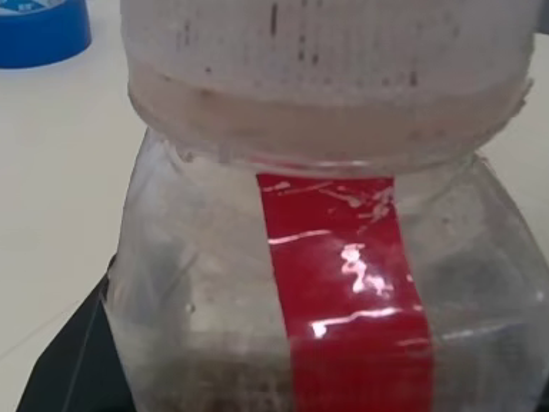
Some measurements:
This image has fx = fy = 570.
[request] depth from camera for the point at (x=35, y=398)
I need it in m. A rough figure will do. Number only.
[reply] 0.06
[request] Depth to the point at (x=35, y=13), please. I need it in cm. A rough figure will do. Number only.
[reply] 48
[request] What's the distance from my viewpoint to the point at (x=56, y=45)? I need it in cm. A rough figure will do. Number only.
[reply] 50
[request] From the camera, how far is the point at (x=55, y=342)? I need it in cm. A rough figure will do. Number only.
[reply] 7
